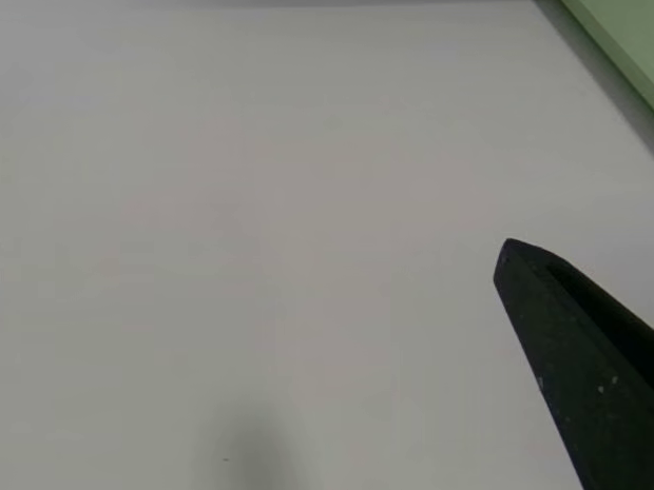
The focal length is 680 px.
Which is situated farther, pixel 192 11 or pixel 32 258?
pixel 192 11

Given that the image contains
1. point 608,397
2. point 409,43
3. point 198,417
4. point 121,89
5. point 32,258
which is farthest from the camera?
point 409,43

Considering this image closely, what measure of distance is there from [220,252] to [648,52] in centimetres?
26.1

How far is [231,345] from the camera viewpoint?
0.219m

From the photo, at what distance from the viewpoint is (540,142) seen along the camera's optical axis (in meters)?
0.322

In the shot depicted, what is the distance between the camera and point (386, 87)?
349 mm

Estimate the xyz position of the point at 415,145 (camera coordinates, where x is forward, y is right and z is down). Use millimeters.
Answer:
(313, 36, -43)

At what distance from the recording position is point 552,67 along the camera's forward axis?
37.4 centimetres

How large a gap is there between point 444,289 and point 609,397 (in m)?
0.151

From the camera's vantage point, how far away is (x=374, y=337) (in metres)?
0.228

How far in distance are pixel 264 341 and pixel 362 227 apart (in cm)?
6.9

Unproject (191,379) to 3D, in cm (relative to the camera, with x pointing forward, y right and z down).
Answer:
(20.7, -4.2, 4.2)

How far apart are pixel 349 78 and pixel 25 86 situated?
0.164 m

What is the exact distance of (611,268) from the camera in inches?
10.43

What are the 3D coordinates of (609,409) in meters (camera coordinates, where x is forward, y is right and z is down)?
(0.098, 0.036, 0.022)

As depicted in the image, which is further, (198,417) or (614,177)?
(614,177)

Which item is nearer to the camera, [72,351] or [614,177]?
[72,351]

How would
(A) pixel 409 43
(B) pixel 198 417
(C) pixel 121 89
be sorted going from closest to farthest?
(B) pixel 198 417 < (C) pixel 121 89 < (A) pixel 409 43

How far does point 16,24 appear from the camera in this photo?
0.377 metres

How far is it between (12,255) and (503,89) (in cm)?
24.4

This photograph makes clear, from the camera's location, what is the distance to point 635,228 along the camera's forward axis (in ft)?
0.930

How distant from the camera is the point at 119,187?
0.900 feet
